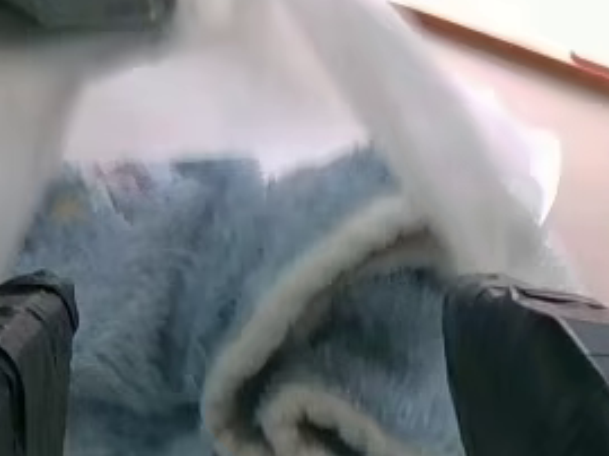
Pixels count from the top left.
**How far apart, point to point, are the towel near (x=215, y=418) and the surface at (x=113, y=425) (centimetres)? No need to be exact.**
Approx. 3 cm.

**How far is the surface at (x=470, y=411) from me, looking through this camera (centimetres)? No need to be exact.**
Approx. 10 cm.

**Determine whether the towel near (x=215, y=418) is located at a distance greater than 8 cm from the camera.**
Yes.

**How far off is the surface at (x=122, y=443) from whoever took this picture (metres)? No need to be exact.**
Approx. 0.17 m.

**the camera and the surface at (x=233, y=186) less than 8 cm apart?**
No.

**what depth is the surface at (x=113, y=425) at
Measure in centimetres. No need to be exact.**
Approx. 17 cm.

